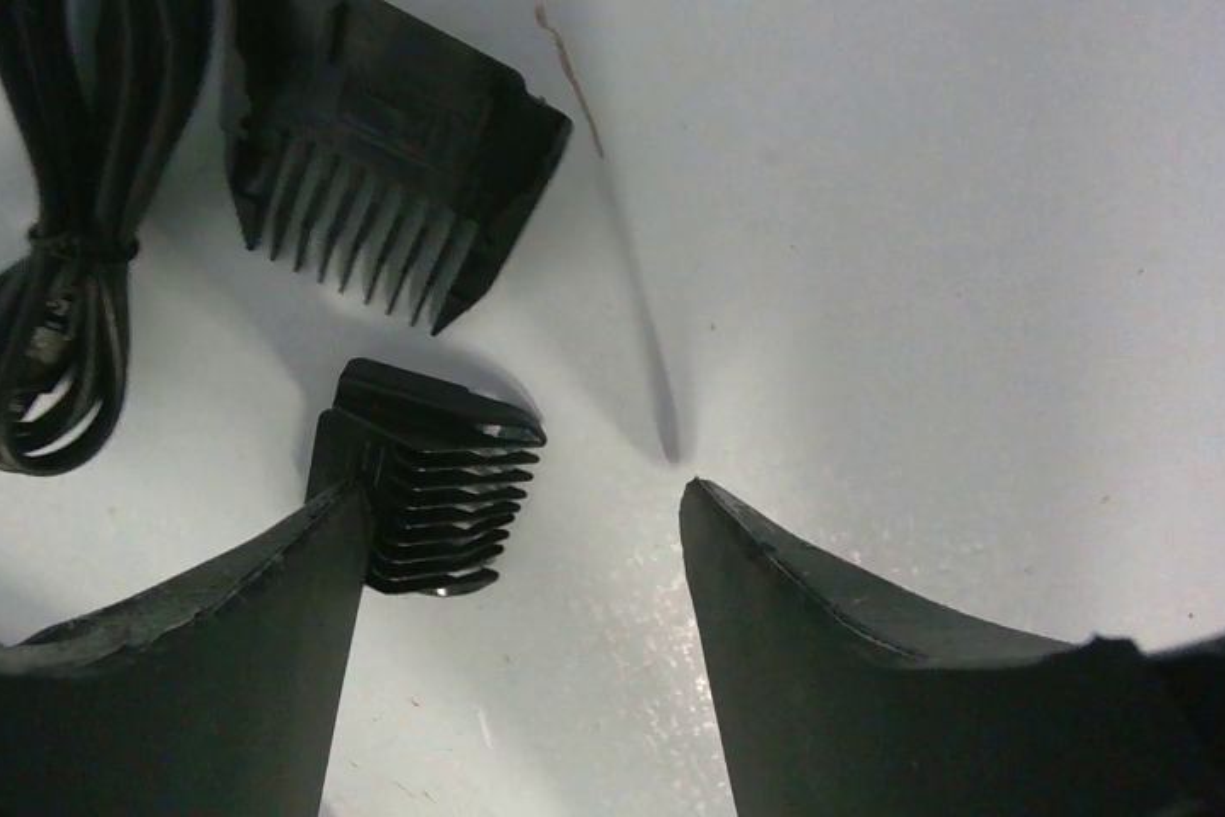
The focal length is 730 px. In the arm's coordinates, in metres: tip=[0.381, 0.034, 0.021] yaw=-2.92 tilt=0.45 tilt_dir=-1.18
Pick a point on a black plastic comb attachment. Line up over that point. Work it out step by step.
Black plastic comb attachment: pixel (417, 438)
Going straight down, the gripper lands at: (527, 477)
Gap right in the image ≈ -0.020 m
Gap up in the image ≈ 0.014 m
Image right, in the arm's axes = (cos(yaw), sin(yaw)) = (cos(-2.92), sin(-2.92)) = (-0.976, -0.220)
Image up, in the arm's axes = (-sin(yaw), cos(yaw)) = (0.220, -0.976)
Move = gap right * image right + gap up * image up = -0.020 * (-0.976, -0.220) + 0.014 * (0.220, -0.976) = (0.023, -0.009) m
Target = tip + move = (0.381, 0.034) + (0.023, -0.009) = (0.404, 0.025) m
Distance to move = sqrt(0.023^2 + (-0.009)^2) = 0.025 m
Already lined up (within 0.02 m)? 0.025 >= 0.02, so no
